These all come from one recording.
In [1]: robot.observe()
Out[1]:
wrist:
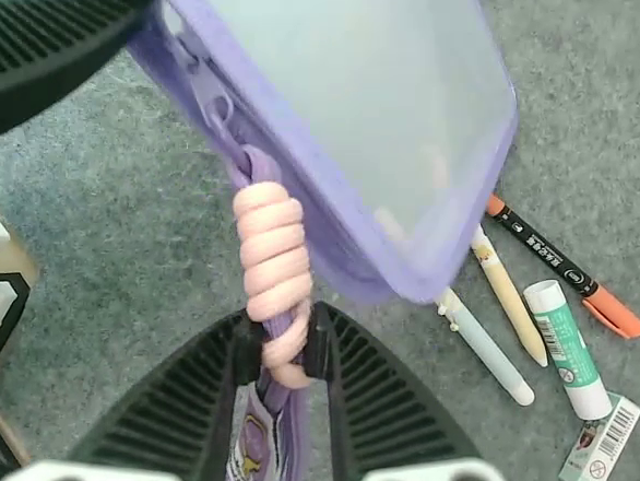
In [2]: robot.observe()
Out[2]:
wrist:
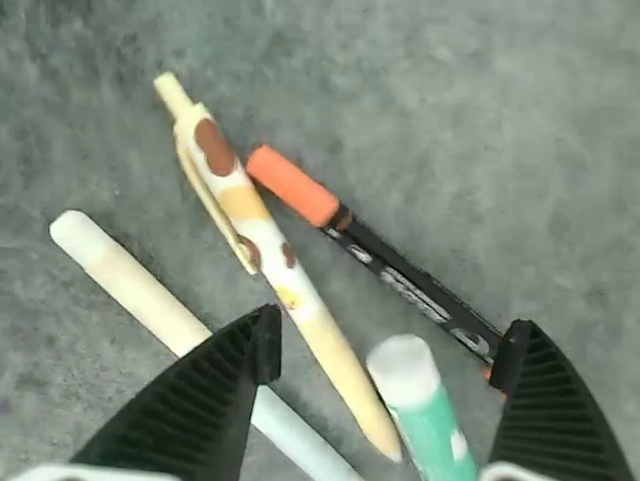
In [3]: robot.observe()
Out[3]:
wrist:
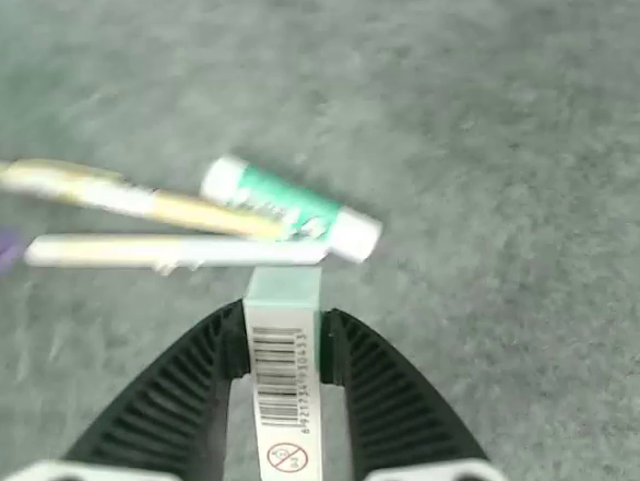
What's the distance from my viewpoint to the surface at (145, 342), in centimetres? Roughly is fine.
The camera is 25 cm from the surface at (145, 342).

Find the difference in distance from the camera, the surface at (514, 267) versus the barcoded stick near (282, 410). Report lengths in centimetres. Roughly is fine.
It's 12 cm farther away.

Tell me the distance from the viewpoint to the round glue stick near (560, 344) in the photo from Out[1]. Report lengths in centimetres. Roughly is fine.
Estimated at 28 cm.

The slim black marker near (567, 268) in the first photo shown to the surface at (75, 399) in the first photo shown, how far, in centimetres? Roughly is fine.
About 28 cm, straight-line.

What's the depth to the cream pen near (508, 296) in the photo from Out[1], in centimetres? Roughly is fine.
About 28 cm from the camera.

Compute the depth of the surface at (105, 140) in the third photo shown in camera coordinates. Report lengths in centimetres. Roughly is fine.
Approximately 23 cm.

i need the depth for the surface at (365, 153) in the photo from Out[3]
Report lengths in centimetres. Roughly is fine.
24 cm, roughly.

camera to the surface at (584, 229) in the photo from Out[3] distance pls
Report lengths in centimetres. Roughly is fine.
I'd estimate 24 cm.

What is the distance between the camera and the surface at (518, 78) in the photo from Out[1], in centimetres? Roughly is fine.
Close to 30 cm.

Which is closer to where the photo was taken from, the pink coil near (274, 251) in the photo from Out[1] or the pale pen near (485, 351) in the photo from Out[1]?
The pink coil, it seems.

